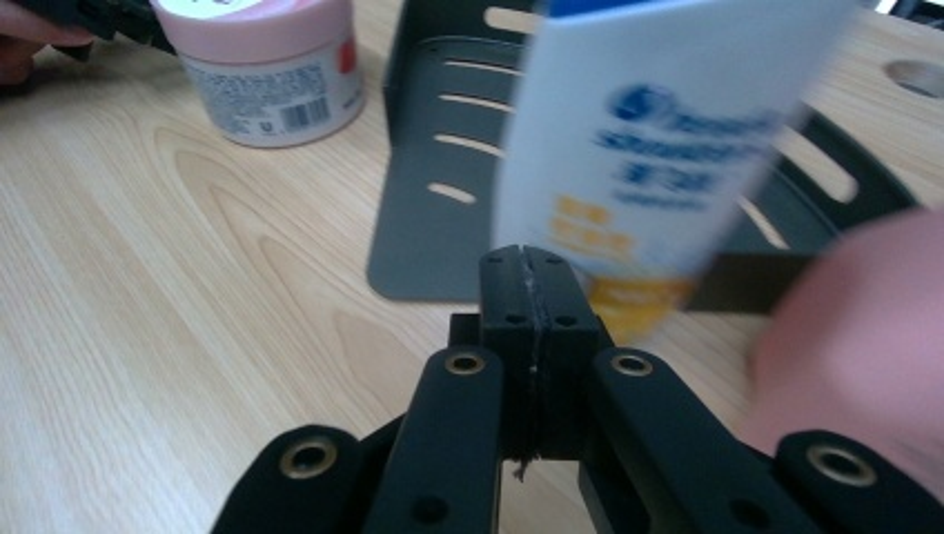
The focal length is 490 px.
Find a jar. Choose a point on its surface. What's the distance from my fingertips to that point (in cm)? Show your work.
Where the fingertips would meet: pixel (509, 294), depth ≈ 11.2 cm
Jar: pixel (268, 67), depth ≈ 23.1 cm
Forward = object depth - fingertip depth = 23.1 - 11.2 = 11.9 cm
Right of the fingertips ≈ -10.6 cm
Down from the fingertips ≈ -10.2 cm
Total distance = √(forward² + right² + down²) = √(11.9² + (-10.6)² + (-10.2)²) = 18.9 cm
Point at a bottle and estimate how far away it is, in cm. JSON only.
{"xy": [657, 134], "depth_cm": 9.6}
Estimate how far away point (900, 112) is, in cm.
29.7
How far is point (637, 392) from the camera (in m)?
0.067
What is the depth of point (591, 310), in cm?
8.4
